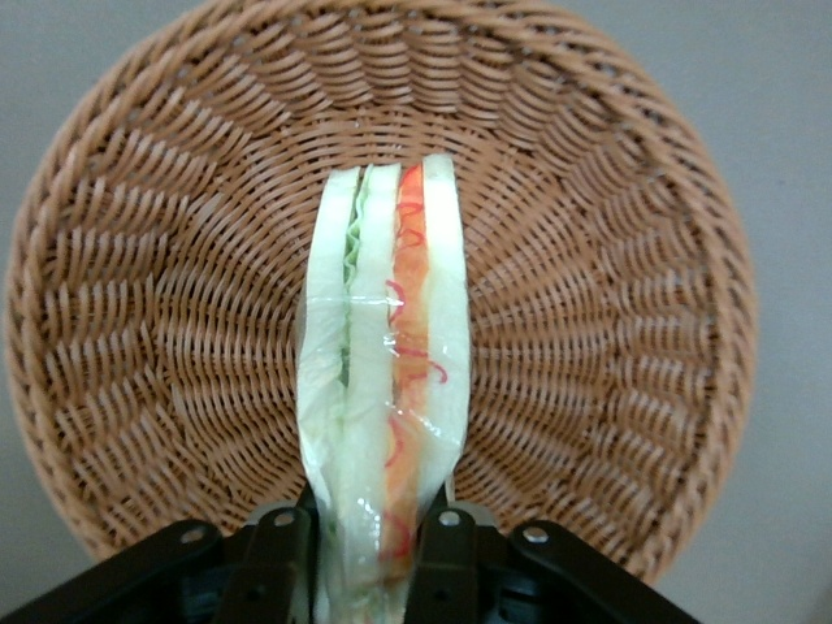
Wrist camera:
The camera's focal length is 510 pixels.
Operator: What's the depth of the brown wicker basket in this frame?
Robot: 22.4 cm.
